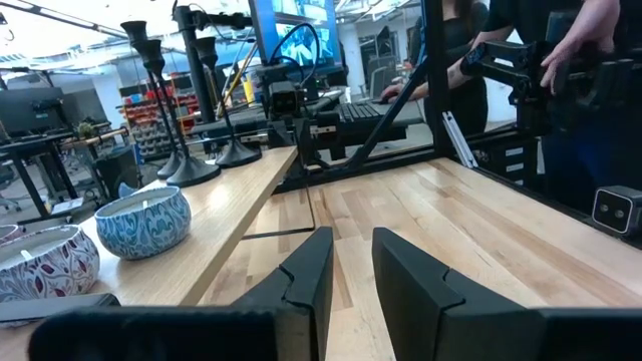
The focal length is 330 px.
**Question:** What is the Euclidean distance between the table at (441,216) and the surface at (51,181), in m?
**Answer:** 4.204

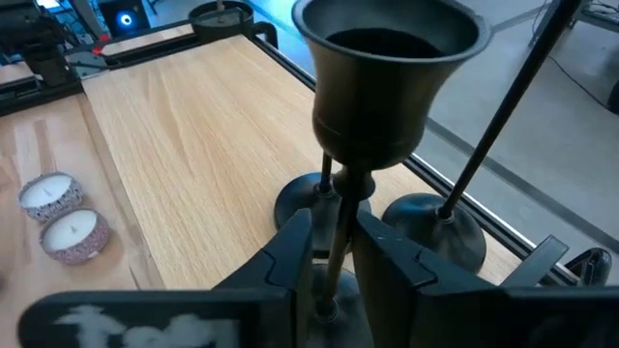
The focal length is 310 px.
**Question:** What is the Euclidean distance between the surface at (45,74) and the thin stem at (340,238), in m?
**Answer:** 0.649

